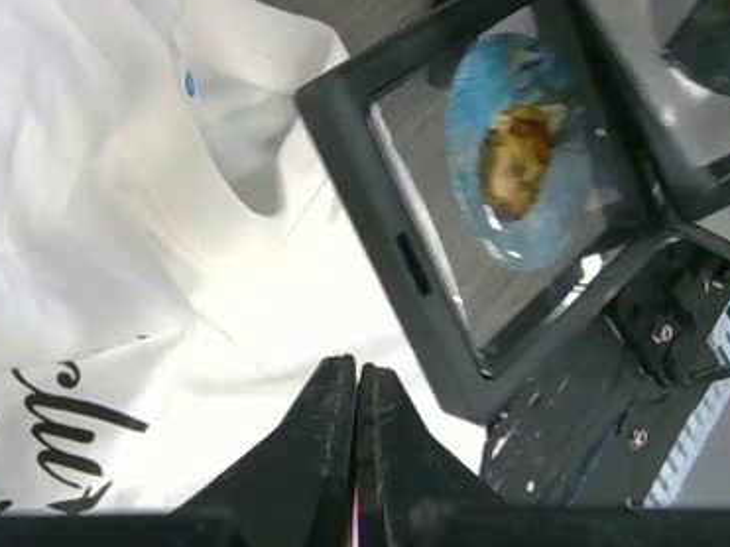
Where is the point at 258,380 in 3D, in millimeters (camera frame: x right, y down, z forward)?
(-38, 38, 303)

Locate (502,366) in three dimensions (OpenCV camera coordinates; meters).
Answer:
(0.026, 0.018, 0.162)

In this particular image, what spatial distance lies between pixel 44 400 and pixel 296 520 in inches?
7.50

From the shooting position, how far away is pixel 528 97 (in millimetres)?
153

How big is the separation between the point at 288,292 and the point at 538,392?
147 mm

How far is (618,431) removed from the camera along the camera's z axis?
1.387 ft

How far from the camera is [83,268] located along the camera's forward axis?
0.668 feet

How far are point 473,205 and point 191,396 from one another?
0.528 ft

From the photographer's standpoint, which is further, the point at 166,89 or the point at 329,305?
the point at 329,305

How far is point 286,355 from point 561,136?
17.4 cm

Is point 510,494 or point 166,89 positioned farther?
point 510,494

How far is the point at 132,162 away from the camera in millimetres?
254

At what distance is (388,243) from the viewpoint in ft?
0.477

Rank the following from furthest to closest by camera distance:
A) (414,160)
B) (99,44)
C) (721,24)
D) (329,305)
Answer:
(329,305) → (99,44) → (414,160) → (721,24)

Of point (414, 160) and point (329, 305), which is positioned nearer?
point (414, 160)

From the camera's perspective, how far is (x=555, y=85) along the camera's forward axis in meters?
0.158

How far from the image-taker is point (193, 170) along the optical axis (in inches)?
10.00

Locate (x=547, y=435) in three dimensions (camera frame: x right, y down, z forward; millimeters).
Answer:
(86, 76, 399)

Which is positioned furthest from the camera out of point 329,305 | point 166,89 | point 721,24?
point 329,305

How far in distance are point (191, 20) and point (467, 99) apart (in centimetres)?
16.3

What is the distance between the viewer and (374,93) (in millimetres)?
140

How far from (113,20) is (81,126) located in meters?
0.032

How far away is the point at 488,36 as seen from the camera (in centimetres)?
15.1
